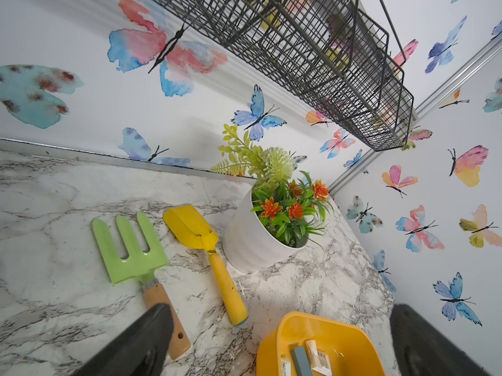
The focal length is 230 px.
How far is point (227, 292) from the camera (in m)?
0.339
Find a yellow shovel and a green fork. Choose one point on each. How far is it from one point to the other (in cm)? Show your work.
Yellow shovel: pixel (186, 223), depth ≈ 36.4 cm
Green fork: pixel (139, 266), depth ≈ 29.7 cm
Gap across the image ≈ 5.3 cm
Depth gap = 36.4 − 29.7 = 6.7 cm
Distance = √(gap across the image² + depth gap²) = √(5.3² + 6.7²) = 8.5 cm
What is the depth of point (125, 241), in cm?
30.4
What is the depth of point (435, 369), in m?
0.065
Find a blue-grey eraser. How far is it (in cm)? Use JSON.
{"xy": [300, 359], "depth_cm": 36.7}
